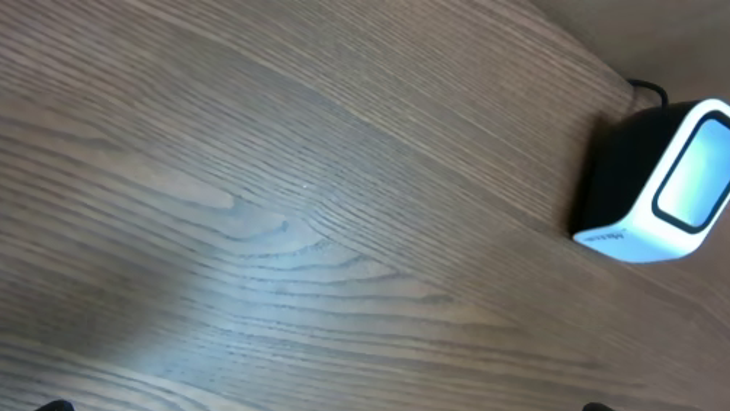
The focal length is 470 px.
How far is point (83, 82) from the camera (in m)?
0.268
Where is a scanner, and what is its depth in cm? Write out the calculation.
Pixel: (668, 183)
Edge pixels: (608, 254), (705, 99)
Size in the image = √((705 - 608)² + (254 - 99)²) = 183 px
Physical size ≈ 13.6 cm
Depth = focal length × physical size / size in the image = 470 × 13.6 / 183 = 34.9 cm
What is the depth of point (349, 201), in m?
0.334
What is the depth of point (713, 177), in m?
0.362
